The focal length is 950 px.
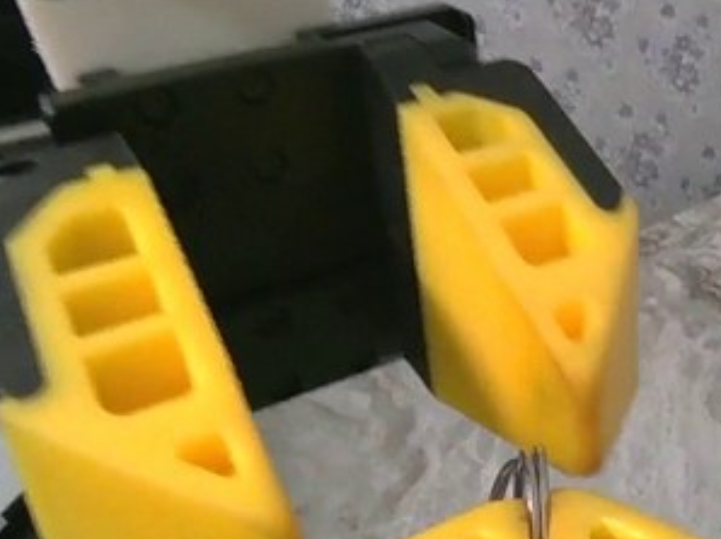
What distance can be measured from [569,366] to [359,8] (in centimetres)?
60.8

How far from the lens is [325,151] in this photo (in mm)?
172

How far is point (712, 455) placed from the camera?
49.1cm

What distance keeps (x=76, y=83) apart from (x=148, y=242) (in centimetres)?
4.3

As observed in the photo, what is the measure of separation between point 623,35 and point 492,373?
0.63 m

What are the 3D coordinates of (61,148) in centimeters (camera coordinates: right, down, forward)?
(-4.5, -1.9, 15.2)

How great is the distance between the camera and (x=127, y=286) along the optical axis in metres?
0.13

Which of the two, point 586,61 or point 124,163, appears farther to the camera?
point 586,61

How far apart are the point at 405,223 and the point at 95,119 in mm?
52

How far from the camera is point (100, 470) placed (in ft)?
0.36

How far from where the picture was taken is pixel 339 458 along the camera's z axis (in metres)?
0.64

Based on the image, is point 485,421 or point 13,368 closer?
point 13,368

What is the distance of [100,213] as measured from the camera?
13.6 centimetres

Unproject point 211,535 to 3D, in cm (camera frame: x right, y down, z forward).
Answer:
(-1.5, 2.8, 10.8)

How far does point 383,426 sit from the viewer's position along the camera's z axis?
65.1 centimetres

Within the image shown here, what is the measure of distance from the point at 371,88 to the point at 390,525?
43.9 cm

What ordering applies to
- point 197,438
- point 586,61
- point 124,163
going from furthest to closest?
point 586,61 > point 124,163 > point 197,438

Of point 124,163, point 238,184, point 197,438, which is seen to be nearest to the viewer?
point 197,438

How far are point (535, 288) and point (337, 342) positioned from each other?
0.07m

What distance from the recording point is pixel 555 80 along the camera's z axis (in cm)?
72.6

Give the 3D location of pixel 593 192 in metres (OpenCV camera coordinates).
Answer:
(0.035, -0.012, 0.139)

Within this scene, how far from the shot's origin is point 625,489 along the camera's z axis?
501mm
